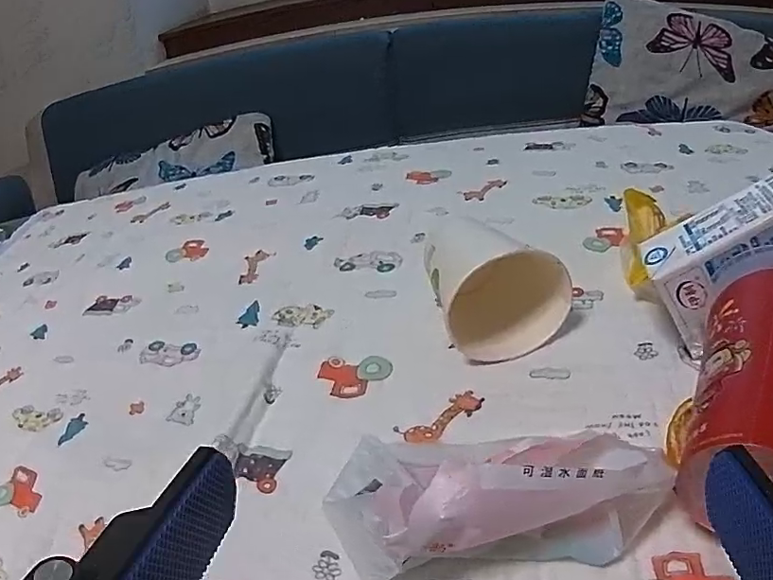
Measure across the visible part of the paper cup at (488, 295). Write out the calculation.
True size ≈ 7.1 cm
Edge pixels: (463, 355), (513, 240)
Apparent size = √((513 − 463)² + (355 − 240)²) = 125 px
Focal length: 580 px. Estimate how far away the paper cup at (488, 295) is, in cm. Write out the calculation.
Depth = focal length × true size ÷ apparent size = 580 × 7.1 ÷ 125 = 32.9 cm
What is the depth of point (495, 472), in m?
0.188
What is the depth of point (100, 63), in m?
1.372
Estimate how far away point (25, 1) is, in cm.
123.1
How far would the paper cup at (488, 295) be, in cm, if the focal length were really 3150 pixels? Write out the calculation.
Depth = focal length × true size ÷ apparent size = 3150 × 7.1 ÷ 125 = 178.9 cm
